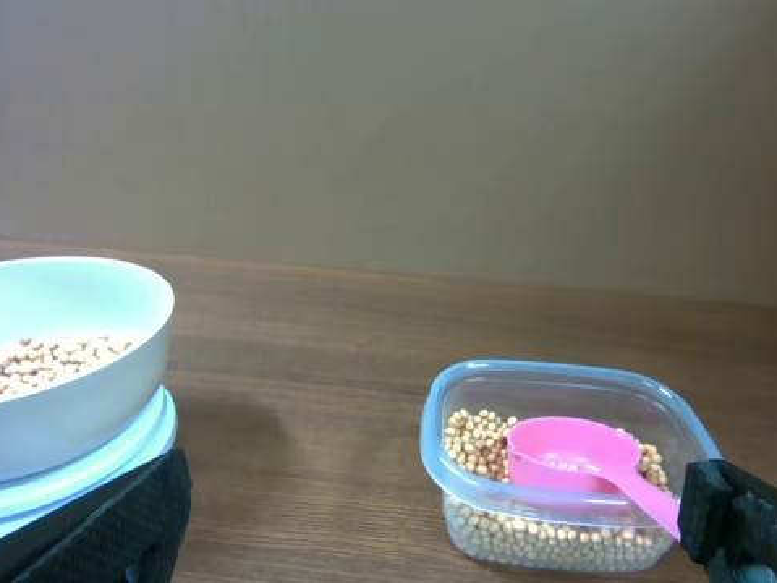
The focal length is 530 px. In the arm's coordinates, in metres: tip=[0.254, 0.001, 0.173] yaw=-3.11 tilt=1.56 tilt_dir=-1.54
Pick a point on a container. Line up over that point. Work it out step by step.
Container: pixel (467, 412)
Where the gripper would land: below the picture
Offset right in the picture ≈ 0.025 m
Offset up in the picture ≈ 0.201 m
Picture right, in the arm's axes = (cos(yaw), sin(yaw)) = (cos(-3.11), sin(-3.11)) = (-1.000, -0.032)
Picture up, in the arm's axes = (-sin(yaw), cos(yaw)) = (0.032, -1.000)
Move = offset right × picture right + offset up × picture up = 0.025 × (-1.000, -0.032) + 0.201 × (0.032, -1.000) = (-0.019, -0.202) m
Target = tip + move = (0.254, 0.001) + (-0.019, -0.202) = (0.235, -0.201) m
Distance to move = √((-0.019)² + (-0.202)²) = 0.203 m
Lined up before moving (within 0.02 m)? 0.203 ≥ 0.02, so no
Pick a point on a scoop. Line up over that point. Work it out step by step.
Scoop: pixel (570, 454)
Where the gripper would land: below the picture
Offset right in the picture ≈ 0.090 m
Offset up in the picture ≈ 0.178 m
Picture right, in the arm's axes = (cos(yaw), sin(yaw)) = (cos(-3.11), sin(-3.11)) = (-1.000, -0.032)
Picture up, in the arm's axes = (-sin(yaw), cos(yaw)) = (0.032, -1.000)
Move = offset right × picture right + offset up × picture up = 0.090 × (-1.000, -0.032) + 0.178 × (0.032, -1.000) = (-0.084, -0.181) m
Target = tip + move = (0.254, 0.001) + (-0.084, -0.181) = (0.170, -0.180) m
Distance to move = √((-0.084)² + (-0.181)²) = 0.200 m
Lined up before moving (within 0.02 m)? 0.200 ≥ 0.02, so no
